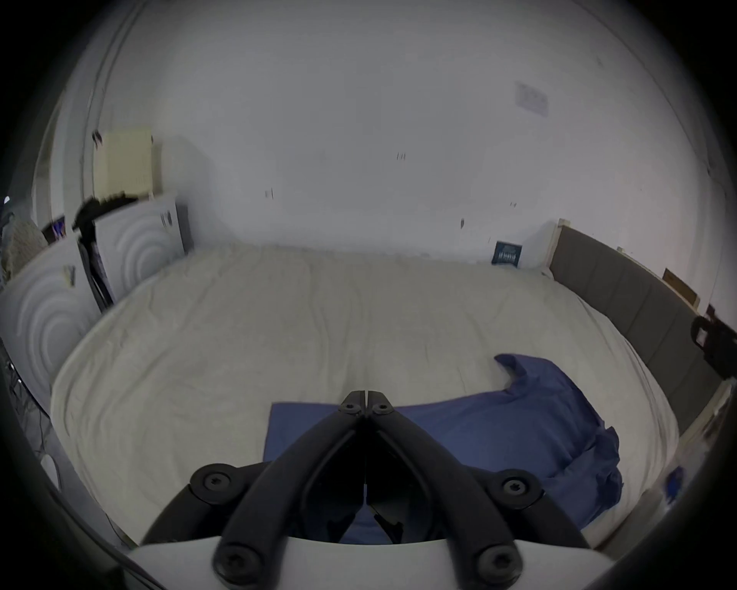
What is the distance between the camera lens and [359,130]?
2.636 ft

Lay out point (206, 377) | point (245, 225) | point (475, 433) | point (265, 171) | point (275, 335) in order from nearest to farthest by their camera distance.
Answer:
1. point (475, 433)
2. point (206, 377)
3. point (275, 335)
4. point (265, 171)
5. point (245, 225)

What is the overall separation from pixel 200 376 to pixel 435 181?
3.643 ft

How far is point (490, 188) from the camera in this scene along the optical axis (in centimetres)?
89.3

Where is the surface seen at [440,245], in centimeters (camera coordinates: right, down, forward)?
(36.5, -26.0, 106.0)

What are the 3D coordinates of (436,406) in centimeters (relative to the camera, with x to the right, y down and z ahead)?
(11.8, 19.2, 33.9)

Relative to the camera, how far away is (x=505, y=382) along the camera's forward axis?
0.380m

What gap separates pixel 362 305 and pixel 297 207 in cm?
70.2

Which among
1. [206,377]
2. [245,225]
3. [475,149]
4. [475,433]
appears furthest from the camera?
[245,225]

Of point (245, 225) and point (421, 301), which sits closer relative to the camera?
point (421, 301)

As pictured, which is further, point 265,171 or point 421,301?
point 265,171

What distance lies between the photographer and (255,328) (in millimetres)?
471

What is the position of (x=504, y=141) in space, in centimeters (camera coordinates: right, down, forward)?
(66.9, -75.9, 76.1)

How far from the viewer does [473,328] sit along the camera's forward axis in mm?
530

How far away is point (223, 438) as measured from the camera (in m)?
0.246

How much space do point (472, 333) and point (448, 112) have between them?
3.178ft

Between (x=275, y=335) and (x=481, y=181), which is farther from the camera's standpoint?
(x=481, y=181)

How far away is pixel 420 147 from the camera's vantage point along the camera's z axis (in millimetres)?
829

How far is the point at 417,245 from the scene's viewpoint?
106.7cm

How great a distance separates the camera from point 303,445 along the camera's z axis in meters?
0.062

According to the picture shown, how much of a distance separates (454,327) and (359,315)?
245 mm

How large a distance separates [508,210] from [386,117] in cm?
75.6

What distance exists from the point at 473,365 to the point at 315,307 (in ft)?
1.336
